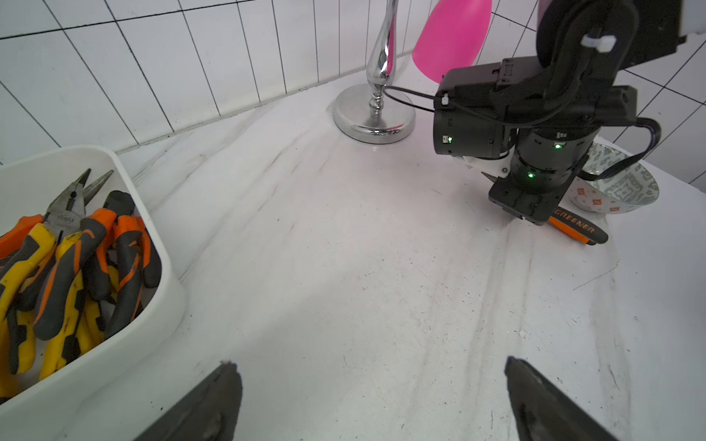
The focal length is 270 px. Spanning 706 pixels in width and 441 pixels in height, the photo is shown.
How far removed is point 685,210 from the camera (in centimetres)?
40.5

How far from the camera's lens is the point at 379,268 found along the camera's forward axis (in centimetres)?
31.5

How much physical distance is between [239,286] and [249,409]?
108 mm

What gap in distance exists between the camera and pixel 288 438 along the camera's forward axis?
224mm

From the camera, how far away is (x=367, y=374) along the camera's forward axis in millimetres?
253

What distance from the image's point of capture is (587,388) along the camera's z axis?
0.254 m

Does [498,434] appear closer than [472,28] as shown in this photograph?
Yes

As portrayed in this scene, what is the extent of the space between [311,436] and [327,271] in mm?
140

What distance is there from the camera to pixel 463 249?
0.335 meters

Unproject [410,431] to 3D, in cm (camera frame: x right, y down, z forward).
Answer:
(4.9, 16.8, 23.0)

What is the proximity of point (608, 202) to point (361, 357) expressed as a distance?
0.375 m

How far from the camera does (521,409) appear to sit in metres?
0.081

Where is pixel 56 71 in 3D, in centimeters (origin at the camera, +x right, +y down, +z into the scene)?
(-35.3, -16.7, 34.1)

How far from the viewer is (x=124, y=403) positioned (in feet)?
0.761

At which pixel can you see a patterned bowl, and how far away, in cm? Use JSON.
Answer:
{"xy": [618, 188], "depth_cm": 38.8}

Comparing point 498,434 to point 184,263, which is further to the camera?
point 184,263

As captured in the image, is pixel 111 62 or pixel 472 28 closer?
pixel 472 28

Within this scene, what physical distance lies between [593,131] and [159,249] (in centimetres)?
34.9
